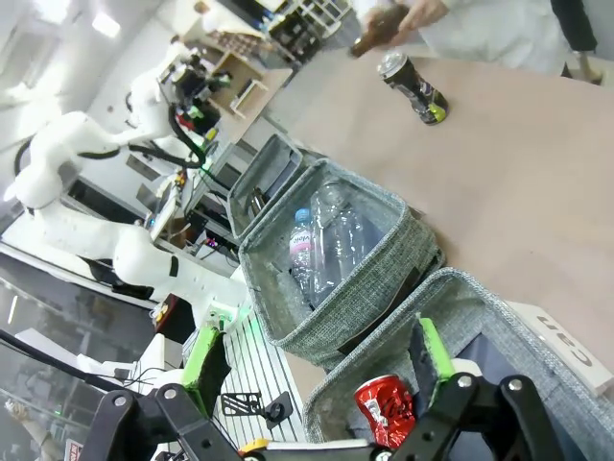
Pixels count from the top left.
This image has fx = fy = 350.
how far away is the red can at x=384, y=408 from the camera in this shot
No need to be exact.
Maybe 29 cm.
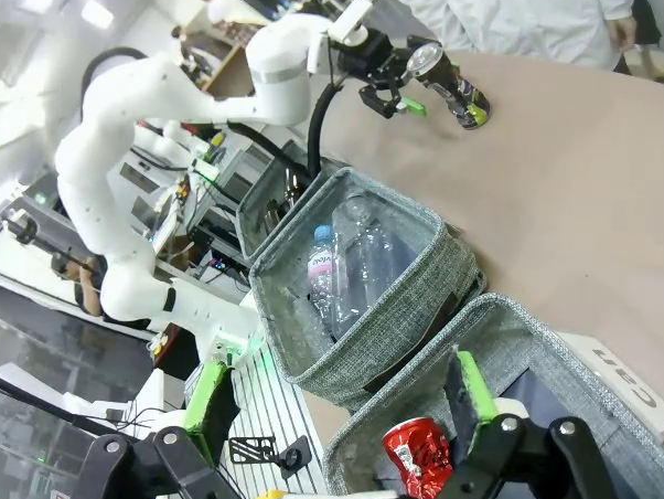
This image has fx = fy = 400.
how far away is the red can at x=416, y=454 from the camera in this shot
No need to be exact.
Maybe 29 cm.
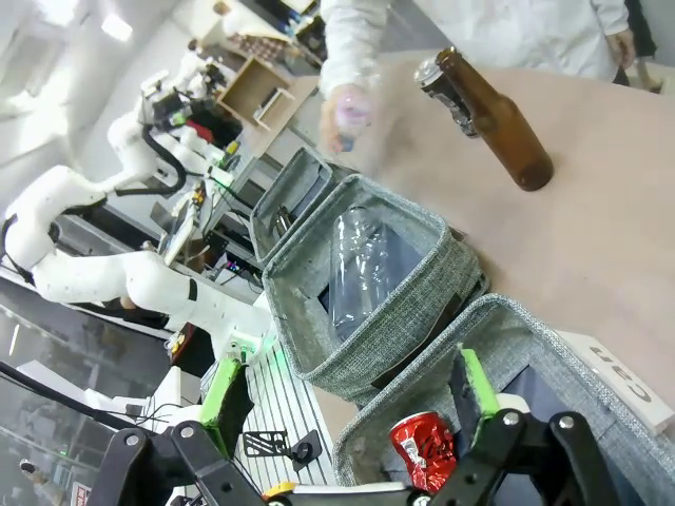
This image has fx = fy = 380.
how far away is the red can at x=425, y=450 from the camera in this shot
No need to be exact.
Maybe 29 cm.
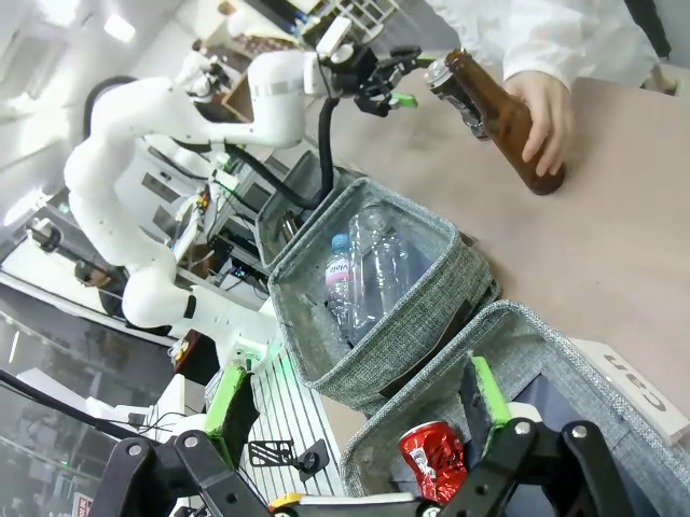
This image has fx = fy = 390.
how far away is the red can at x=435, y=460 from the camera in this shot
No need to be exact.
Maybe 29 cm.
